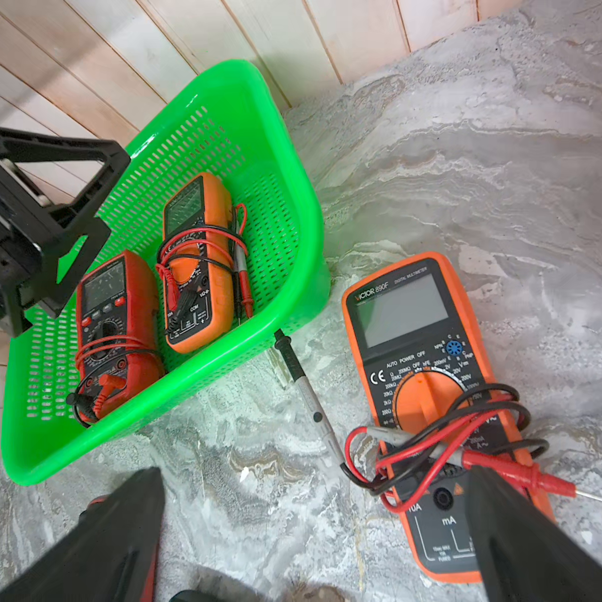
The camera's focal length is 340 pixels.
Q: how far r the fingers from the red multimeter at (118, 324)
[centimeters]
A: 31.0
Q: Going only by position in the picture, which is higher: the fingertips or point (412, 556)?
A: the fingertips
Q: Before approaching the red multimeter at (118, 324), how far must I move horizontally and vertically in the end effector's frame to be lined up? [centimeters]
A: left 19.8, then down 8.3
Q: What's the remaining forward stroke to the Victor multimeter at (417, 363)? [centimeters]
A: 10.9
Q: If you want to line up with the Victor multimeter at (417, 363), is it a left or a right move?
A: right
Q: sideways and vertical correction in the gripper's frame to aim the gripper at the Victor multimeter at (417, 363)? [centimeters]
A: right 6.1, then down 4.1
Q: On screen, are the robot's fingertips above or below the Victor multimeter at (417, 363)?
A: below
